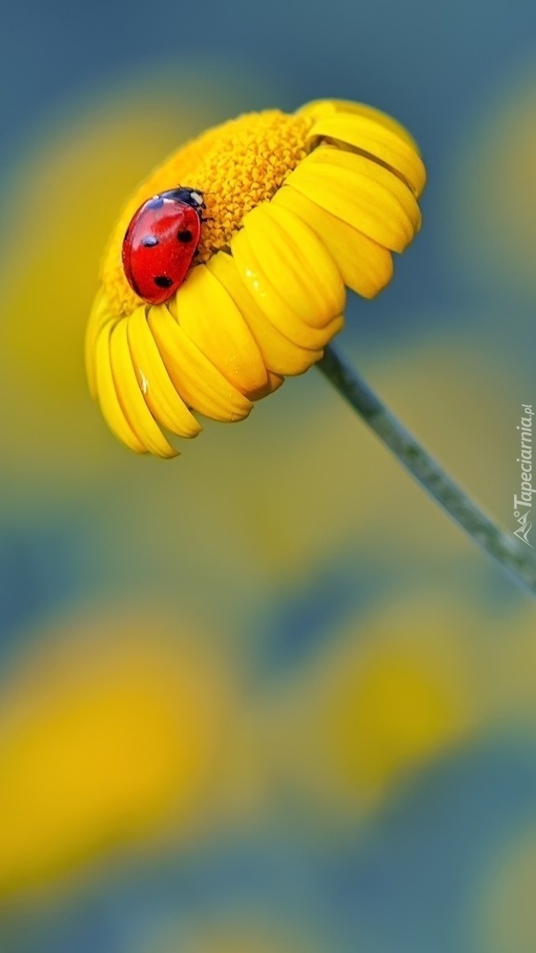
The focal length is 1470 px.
Query: What is the depth value of the yellow pollen center seen at (x=221, y=180)?
Result: roughly 81 millimeters
Query: In the actual world, the yellow petal seen at (x=134, y=395) is how far from the ladybug shell seen at (x=160, y=247)?
Result: roughly 9 millimeters
Query: What does the yellow pollen center seen at (x=221, y=180) measure lengthwise?
Result: roughly 15 millimeters
